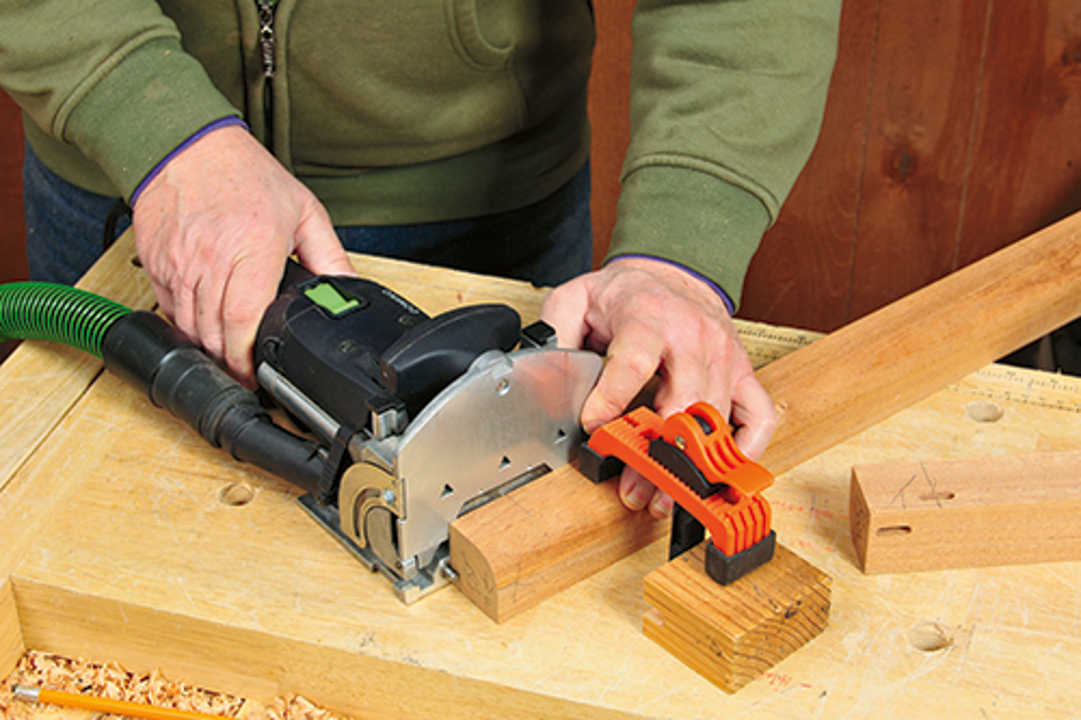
depth of the black tool body ... 905 millimeters
the blue jeans observed depth ... 1275 millimeters
